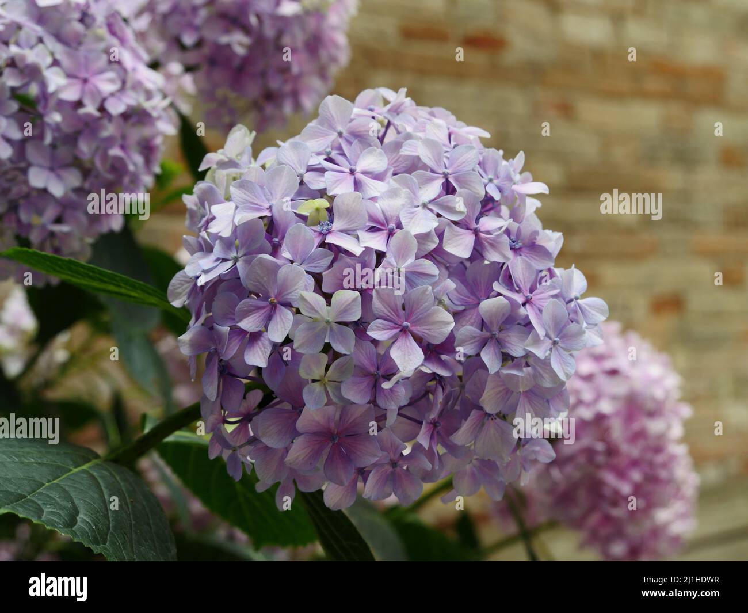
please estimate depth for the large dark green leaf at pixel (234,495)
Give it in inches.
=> 19.2 in
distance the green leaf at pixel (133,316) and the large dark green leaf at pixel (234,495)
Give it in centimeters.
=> 8.9 cm
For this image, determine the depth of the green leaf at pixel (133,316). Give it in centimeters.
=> 50.9 cm
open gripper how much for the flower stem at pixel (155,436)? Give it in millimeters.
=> 6 mm
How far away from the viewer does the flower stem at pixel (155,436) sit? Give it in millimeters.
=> 429 mm
